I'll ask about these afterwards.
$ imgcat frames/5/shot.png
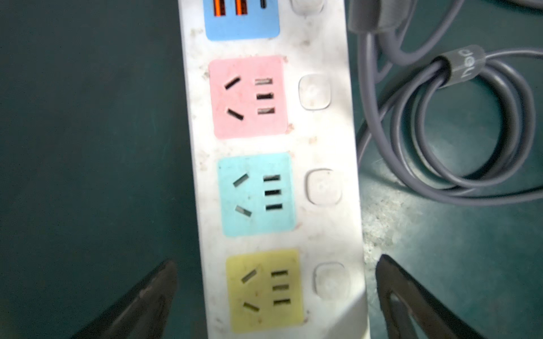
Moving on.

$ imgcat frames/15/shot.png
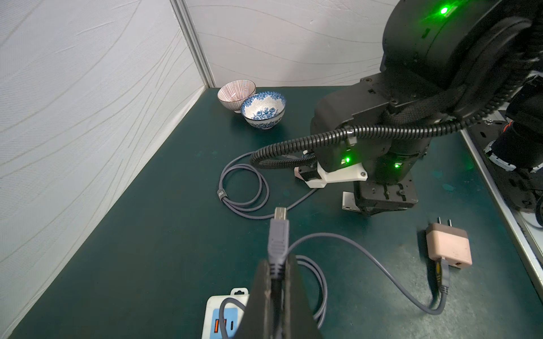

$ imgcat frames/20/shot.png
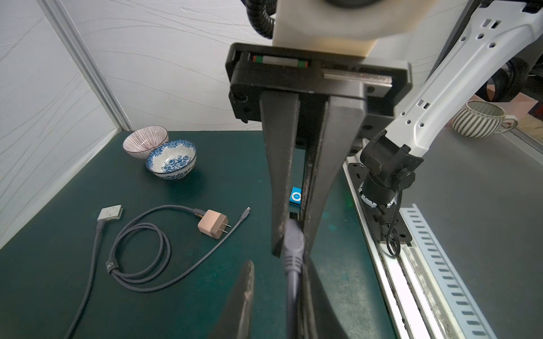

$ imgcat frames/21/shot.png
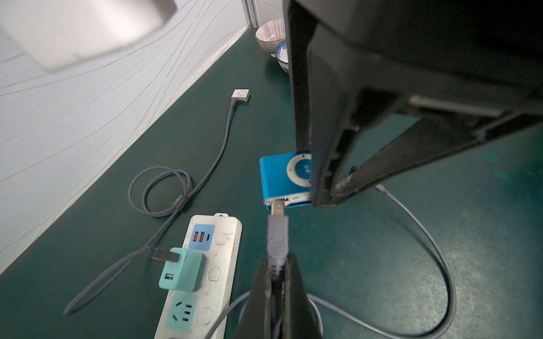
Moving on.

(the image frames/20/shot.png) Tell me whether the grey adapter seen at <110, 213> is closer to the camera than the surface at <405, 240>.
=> no
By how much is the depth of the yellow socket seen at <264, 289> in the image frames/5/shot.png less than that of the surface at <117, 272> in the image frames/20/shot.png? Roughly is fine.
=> 10 inches
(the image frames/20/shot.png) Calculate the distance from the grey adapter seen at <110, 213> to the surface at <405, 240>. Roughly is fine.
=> approx. 24 inches
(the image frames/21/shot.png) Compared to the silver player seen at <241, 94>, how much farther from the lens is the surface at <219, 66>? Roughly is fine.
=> approx. 5 inches
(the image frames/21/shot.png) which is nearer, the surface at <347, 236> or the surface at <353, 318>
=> the surface at <353, 318>
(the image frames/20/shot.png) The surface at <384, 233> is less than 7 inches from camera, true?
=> no
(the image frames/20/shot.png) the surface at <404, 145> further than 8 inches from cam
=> yes
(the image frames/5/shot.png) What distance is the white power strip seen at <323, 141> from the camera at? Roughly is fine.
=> approx. 3 inches
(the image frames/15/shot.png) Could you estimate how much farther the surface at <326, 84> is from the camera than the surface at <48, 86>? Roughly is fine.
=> approx. 12 inches
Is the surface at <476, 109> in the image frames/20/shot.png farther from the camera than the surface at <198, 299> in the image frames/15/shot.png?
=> yes
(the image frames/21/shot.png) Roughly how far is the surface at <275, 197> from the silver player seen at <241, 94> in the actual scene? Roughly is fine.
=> approx. 16 inches
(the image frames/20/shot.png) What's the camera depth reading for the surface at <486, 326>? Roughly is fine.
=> approx. 11 inches
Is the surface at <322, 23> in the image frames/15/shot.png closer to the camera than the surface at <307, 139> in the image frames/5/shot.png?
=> no
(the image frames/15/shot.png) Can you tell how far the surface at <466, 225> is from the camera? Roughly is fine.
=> approx. 11 inches
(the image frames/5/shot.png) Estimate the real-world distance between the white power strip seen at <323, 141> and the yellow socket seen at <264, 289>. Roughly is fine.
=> approx. 3 inches
